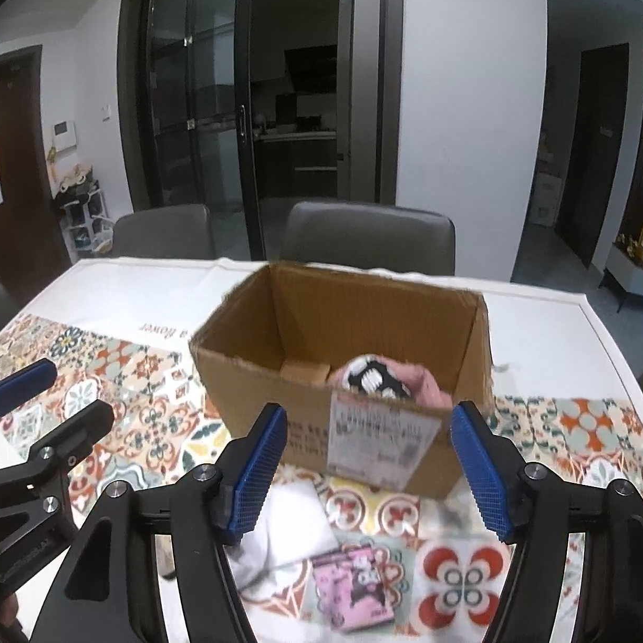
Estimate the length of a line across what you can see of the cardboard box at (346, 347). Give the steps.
Physical span ≈ 19.3 cm
Opposite edges: (326, 471), (358, 273)
Apparent span = √((358 - 326)² + (471 - 273)²) = 201 px
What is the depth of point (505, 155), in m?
1.113
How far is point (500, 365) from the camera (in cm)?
42.6
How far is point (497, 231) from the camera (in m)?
1.324
